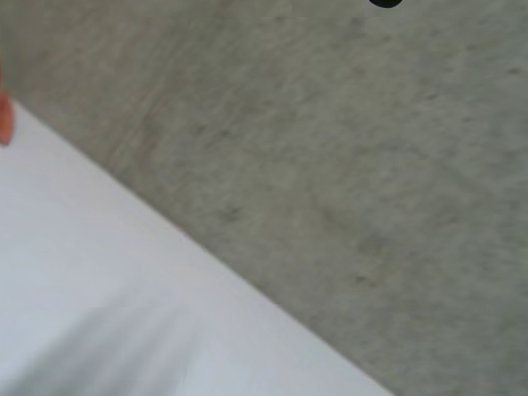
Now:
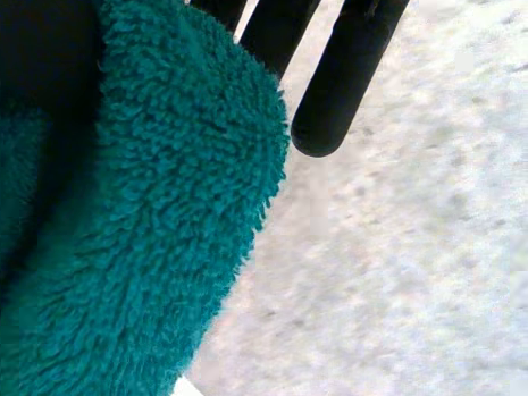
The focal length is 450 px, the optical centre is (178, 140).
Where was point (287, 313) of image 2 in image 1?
[216, 127]
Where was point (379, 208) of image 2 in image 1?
[294, 31]
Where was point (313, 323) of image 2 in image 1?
[238, 132]
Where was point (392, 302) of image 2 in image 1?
[300, 109]
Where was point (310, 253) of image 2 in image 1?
[235, 74]
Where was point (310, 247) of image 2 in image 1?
[235, 68]
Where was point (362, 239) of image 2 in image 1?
[280, 59]
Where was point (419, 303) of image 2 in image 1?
[321, 107]
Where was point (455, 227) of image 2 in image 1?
[353, 44]
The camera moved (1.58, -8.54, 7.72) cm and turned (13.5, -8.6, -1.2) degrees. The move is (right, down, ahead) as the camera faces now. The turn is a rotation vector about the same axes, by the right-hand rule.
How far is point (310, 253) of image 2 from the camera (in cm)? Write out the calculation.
Match in image 1: (235, 74)
Lens distortion: small
With the camera's turn undone = (235, 74) rotated by (-13.5, 8.6, 1.2) degrees = (305, 182)
Disparity in y = 182 - 253 = -71 px
Pixels from centre = 182 - 140 = 42 px
Depth = (focal length · move down - pixels from centre · move ahead) / disparity = (450 · (-8.54) - 42 · 7.72) / (-71) = (-3843 - 324.24) / (-71) = -4167.24 / (-71) = 58.7 cm
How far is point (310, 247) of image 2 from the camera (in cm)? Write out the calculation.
Match in image 1: (235, 68)
Lens distortion: small
With the camera's turn undone = (235, 68) rotated by (-13.5, 8.6, 1.2) degrees = (305, 176)
Disparity in y = 176 - 247 = -71 px
Pixels from centre = 176 - 140 = 36 px
Depth = (focal length · move down - pixels from centre · move ahead) / disparity = (450 · (-8.54) - 36 · 7.72) / (-71) = (-3843 - 277.92) / (-71) = -4120.92 / (-71) = 58.0 cm
